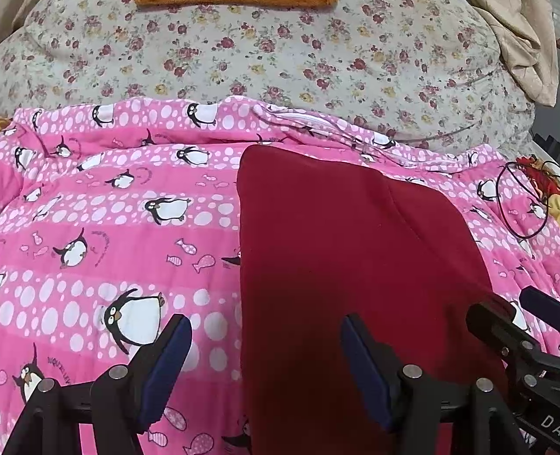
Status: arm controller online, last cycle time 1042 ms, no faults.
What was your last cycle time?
1042 ms
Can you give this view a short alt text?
A robot gripper reaches towards a dark red cloth lying on pink penguin-print bedding.
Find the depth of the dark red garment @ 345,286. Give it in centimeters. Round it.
15 centimeters.
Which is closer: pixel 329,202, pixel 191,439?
Pixel 191,439.
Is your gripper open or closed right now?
Open
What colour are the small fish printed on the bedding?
Pink
